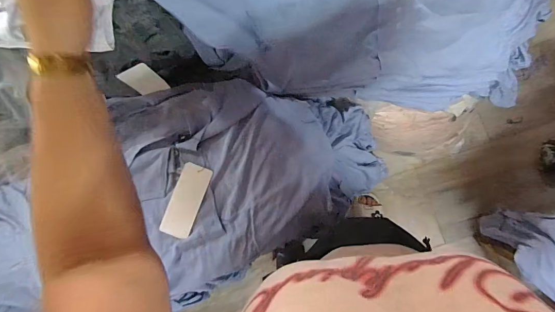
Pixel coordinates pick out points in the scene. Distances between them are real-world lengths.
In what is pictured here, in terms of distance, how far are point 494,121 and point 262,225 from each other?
112.1 centimetres

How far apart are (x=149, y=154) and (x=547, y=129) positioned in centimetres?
137.6

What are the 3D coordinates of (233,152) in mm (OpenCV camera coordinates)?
(-71, -8, 552)

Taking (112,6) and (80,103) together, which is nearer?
(80,103)

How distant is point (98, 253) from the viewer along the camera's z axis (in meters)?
0.303

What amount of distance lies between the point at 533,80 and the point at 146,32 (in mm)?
1395

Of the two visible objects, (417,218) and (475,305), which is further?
(417,218)

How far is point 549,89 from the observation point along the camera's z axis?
1.157 metres

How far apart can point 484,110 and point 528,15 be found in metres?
0.625

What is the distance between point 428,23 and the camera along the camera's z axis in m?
0.608

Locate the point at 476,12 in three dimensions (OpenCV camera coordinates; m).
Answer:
(0.415, -0.300, 0.617)

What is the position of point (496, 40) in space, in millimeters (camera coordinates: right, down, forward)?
(471, -248, 635)

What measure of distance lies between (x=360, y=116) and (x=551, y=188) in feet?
3.102

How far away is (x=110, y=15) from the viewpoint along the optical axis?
455 mm

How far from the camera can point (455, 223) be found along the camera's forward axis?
1.207 m

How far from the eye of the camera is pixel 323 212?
0.600 meters

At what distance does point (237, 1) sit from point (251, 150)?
25.1 centimetres

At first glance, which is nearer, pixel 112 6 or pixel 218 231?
pixel 112 6

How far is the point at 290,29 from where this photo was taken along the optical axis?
1.889ft

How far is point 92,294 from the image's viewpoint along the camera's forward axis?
26.8 centimetres

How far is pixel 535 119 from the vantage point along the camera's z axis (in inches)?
45.55

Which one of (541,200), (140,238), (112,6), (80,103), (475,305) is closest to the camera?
(475,305)

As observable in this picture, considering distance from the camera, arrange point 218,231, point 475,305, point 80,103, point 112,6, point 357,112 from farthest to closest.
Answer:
point 357,112 > point 218,231 > point 112,6 > point 80,103 > point 475,305
